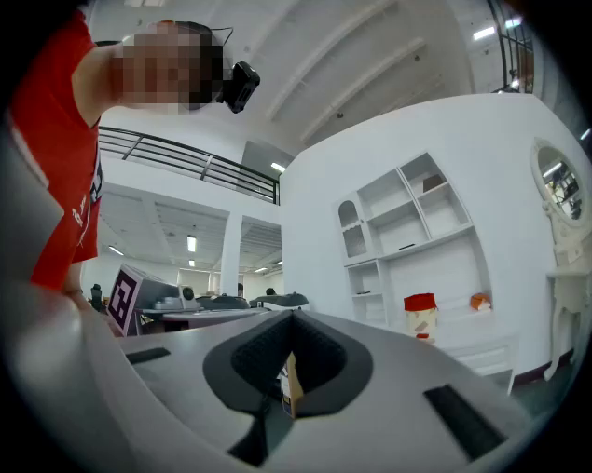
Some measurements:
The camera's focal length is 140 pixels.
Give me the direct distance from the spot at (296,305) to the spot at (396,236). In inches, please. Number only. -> 44.1
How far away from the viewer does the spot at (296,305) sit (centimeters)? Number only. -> 132.8
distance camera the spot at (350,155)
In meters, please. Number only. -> 1.586
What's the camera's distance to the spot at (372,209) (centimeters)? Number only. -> 121.8
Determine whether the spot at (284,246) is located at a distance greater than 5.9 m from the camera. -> no
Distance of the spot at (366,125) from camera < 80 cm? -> no
